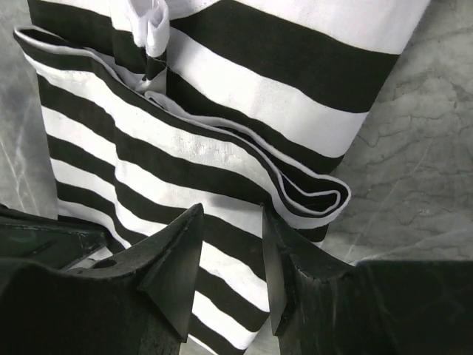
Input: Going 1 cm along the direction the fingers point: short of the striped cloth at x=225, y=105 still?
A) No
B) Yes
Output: B) Yes
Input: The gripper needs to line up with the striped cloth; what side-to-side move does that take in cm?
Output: 0.2 cm to the left
